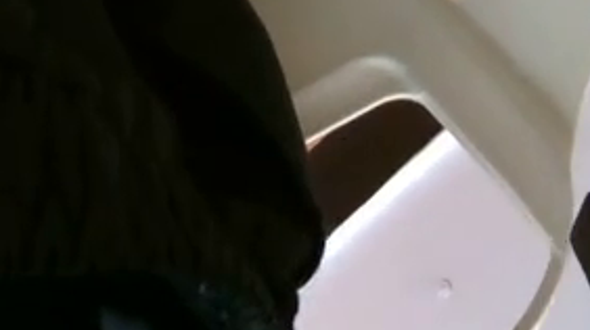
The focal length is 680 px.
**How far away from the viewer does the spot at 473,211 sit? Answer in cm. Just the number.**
59.9

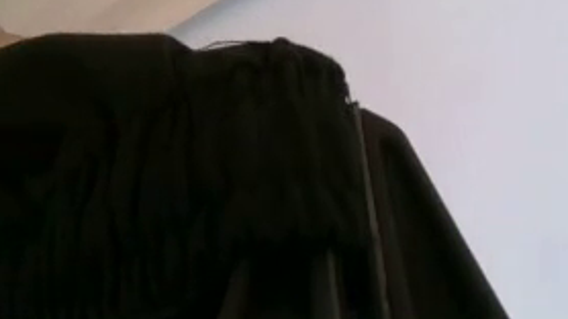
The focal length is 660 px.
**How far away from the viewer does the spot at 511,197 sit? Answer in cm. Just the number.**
73.1

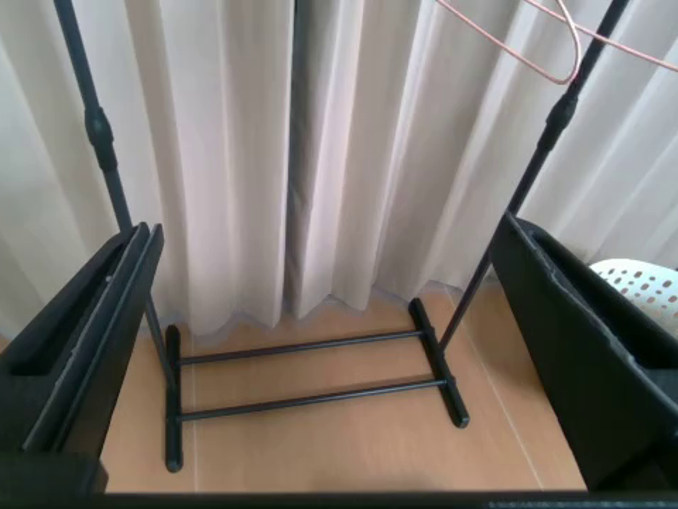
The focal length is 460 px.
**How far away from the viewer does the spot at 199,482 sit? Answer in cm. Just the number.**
109.1

